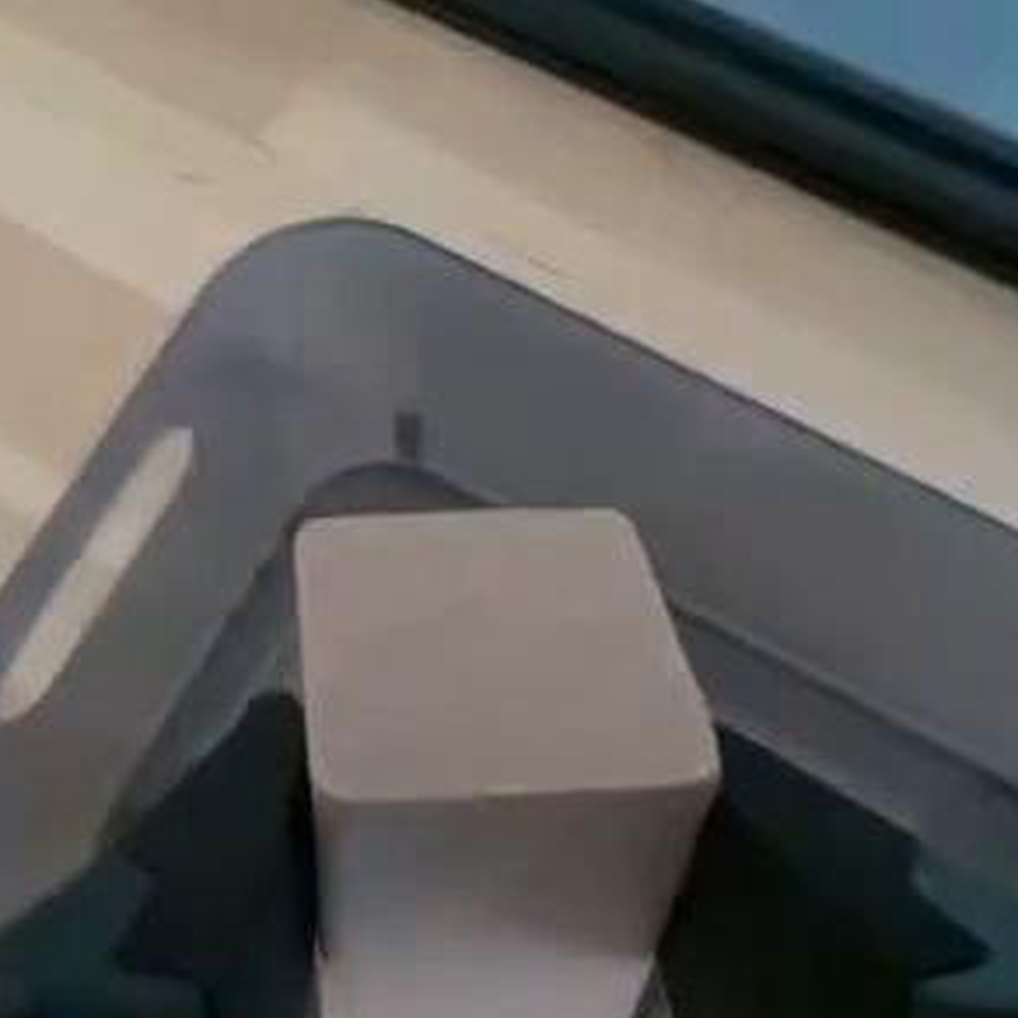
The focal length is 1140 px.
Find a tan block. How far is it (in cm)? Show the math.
Pixel: (491, 785)
Edges: (318, 826), (709, 807)
Apparent span = sqrt((709 - 318)^2 + (826 - 807)^2) = 391 px
Physical span ≈ 2.9 cm
Distance from the camera = focal length * physical span / apparent span = 1140 * 2.9 / 391 = 8.5 cm
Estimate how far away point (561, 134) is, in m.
0.27
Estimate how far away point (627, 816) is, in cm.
8.2
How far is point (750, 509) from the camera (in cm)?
21.8
